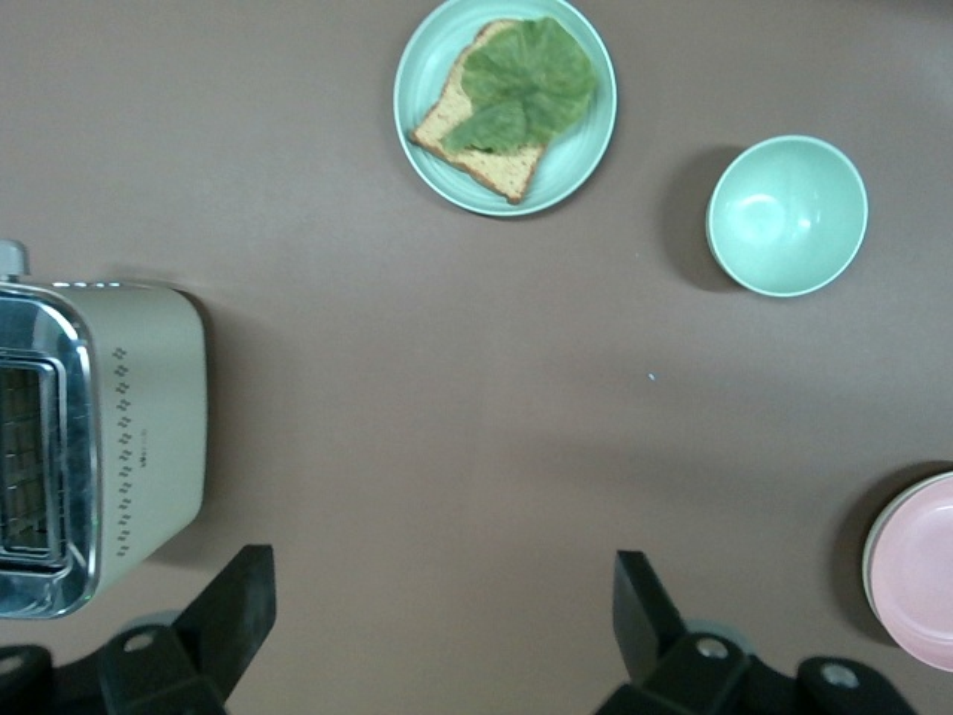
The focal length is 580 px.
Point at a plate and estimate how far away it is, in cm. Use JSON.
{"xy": [432, 51], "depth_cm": 52.6}
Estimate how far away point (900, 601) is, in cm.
56.7
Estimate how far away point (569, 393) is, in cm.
57.3
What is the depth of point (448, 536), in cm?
59.5
